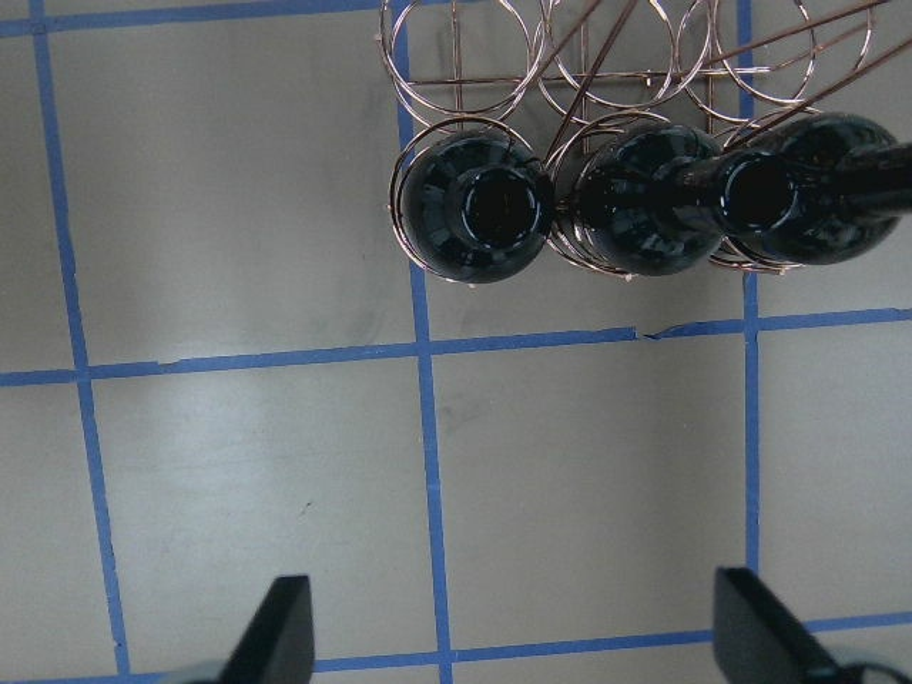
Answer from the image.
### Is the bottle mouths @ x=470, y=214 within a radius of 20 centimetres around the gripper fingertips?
yes

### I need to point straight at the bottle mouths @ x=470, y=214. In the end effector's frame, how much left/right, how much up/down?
left 0.8 centimetres; up 9.5 centimetres

